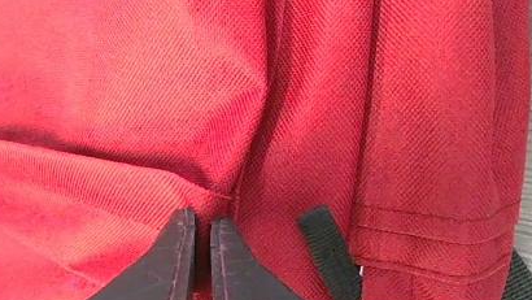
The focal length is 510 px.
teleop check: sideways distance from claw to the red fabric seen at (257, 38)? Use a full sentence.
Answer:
Measured left/right from the fingertips, the red fabric seen at (257, 38) sits 0.015 m right.
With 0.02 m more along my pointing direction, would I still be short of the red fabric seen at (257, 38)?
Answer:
yep
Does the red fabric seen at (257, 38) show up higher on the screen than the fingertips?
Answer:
Yep.
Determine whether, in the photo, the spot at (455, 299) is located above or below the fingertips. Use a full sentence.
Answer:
The spot at (455, 299) appears below the fingertips in the photo.
